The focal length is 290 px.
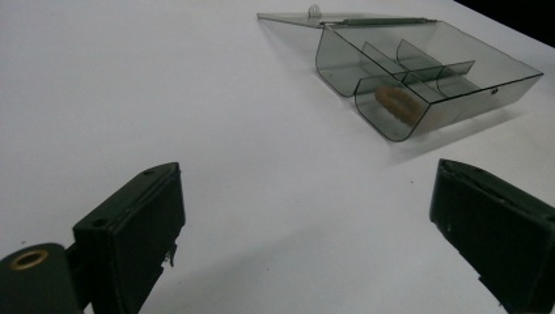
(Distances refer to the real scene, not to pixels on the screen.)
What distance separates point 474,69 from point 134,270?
1.234ft

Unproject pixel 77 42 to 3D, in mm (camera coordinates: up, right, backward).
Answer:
(99, -172, -242)

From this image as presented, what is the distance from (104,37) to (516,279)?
1.037 feet

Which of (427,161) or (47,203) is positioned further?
(427,161)

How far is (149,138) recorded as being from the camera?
18.0 cm

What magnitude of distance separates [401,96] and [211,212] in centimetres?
15.2

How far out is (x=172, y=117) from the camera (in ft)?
0.65

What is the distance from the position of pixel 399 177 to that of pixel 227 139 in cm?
12.2

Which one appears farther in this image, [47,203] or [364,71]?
[364,71]

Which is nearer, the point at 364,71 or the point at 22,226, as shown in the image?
the point at 22,226

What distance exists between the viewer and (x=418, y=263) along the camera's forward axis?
0.498 ft

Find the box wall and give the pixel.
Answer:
[458, 79]

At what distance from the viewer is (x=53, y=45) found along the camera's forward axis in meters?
0.23

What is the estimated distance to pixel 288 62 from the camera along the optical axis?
0.28 meters

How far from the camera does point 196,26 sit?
0.994ft

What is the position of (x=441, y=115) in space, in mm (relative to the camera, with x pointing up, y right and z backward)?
(31, 123, -212)

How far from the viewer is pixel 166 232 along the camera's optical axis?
0.08 m

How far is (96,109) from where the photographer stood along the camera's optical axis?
18.9 centimetres
